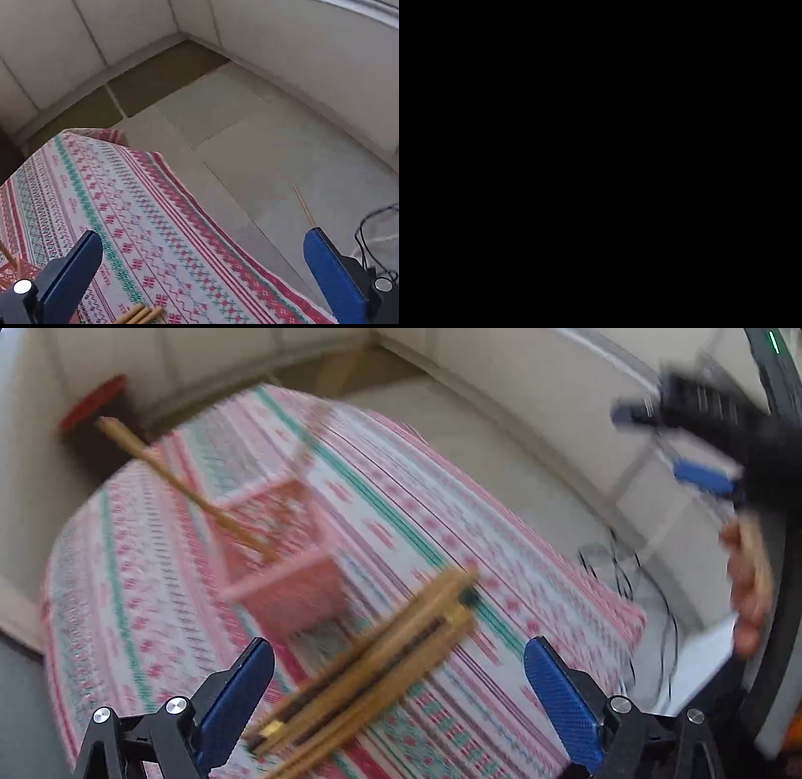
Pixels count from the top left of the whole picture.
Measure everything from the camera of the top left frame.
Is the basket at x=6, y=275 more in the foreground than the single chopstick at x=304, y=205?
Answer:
yes
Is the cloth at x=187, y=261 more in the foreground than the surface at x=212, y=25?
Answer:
yes
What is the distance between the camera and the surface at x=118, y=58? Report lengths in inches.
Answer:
44.4
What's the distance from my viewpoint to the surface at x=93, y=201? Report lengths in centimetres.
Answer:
38.3
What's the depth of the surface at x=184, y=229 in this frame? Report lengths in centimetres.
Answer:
31.2
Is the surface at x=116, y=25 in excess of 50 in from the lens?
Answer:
no
